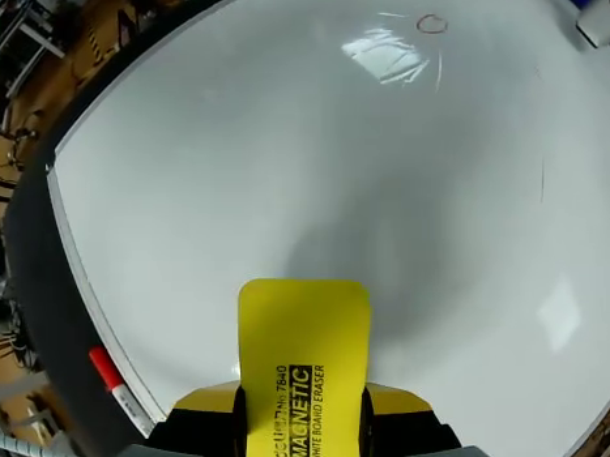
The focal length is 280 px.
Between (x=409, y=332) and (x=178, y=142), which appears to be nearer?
(x=409, y=332)

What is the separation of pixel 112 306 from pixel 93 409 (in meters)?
0.121

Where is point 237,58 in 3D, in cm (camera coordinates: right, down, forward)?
(-5.2, -13.8, 18.5)

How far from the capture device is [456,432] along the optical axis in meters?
0.129

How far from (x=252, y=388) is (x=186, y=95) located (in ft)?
0.669

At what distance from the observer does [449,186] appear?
154 mm

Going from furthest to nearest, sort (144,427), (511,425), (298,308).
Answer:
(144,427) → (511,425) → (298,308)

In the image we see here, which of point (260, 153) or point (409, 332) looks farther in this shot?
point (260, 153)

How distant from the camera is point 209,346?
0.154 metres

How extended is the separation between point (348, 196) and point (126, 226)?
0.517 feet

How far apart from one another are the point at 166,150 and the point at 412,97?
0.577ft

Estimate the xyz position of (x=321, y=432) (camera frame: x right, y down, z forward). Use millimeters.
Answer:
(6, 72, 78)

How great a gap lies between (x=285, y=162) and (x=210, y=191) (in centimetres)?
5.0

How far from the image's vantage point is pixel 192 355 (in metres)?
0.154

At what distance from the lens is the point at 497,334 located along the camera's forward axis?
0.137 meters

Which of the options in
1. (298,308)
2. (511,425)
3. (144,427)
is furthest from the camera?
(144,427)

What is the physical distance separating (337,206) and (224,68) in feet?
0.469

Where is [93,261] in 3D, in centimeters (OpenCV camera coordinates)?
(-17.0, 2.0, 17.3)

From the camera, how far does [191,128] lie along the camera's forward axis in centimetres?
17.8

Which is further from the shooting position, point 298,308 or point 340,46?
point 340,46

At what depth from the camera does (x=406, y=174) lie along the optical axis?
0.519ft

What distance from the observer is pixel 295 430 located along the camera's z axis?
79 millimetres

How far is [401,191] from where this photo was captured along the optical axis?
157mm
